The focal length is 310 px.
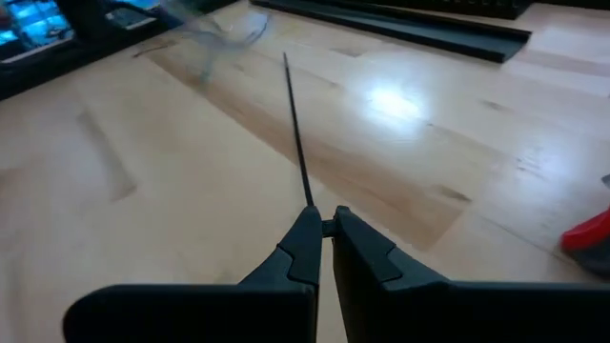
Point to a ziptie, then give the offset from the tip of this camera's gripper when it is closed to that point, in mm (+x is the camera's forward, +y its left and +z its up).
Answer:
(296, 124), offset (138, 16, 55)

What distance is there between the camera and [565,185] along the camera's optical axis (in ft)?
0.552

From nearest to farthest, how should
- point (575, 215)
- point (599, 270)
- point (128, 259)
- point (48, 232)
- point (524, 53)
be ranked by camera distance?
point (599, 270)
point (575, 215)
point (128, 259)
point (48, 232)
point (524, 53)

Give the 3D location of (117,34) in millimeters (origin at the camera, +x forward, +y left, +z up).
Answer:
(429, 261, 189)

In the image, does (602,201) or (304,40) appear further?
(304,40)

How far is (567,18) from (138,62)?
471mm

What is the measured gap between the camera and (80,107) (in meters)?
0.328

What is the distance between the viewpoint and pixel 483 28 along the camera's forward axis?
0.962 ft

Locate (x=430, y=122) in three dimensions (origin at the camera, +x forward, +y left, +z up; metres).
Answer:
(0.223, -0.091, 0.034)

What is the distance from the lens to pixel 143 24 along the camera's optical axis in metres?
0.443

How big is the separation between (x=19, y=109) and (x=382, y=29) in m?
0.416

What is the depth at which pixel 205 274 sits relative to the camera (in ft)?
0.546

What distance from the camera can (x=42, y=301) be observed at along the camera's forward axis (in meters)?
0.170

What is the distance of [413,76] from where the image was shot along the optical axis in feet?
0.882

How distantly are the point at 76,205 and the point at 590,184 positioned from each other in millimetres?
325

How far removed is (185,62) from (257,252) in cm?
28.5

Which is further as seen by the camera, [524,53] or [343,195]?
[524,53]

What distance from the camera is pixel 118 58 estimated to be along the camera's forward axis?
1.343 ft
